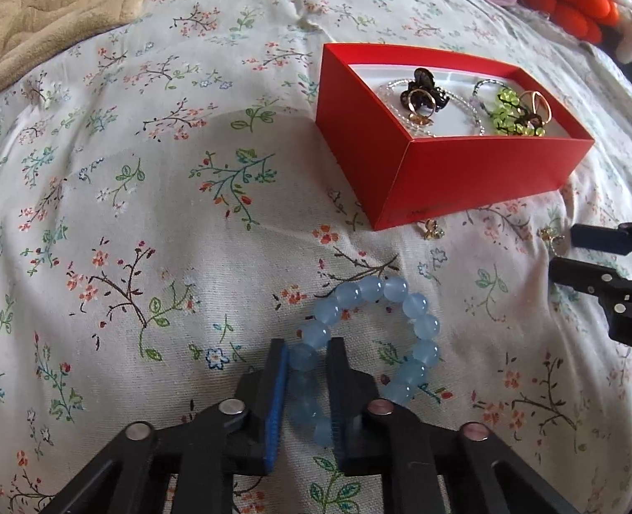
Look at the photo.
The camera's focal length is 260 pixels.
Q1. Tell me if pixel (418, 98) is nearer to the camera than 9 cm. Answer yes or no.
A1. No

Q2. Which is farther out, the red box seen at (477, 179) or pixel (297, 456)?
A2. The red box seen at (477, 179)

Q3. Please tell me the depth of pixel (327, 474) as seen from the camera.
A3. About 9.2 cm

